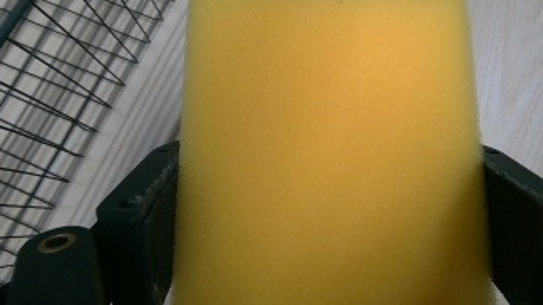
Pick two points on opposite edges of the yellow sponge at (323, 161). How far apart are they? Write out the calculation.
Actual size ≈ 6.6 cm
Edge pixels: (181, 161), (480, 161)
Size in pixels = 480 - 181 = 299 px
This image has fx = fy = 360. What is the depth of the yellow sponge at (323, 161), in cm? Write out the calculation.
Distance = focal length · actual size / size in pixels = 360 · 6.6 / 299 = 7.9 cm
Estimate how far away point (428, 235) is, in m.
0.077
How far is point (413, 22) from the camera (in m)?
0.083
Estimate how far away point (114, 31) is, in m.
0.187
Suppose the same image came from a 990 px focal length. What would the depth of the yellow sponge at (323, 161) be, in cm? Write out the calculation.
Distance = focal length · actual size / size in pixels = 990 · 6.6 / 299 = 21.9 cm
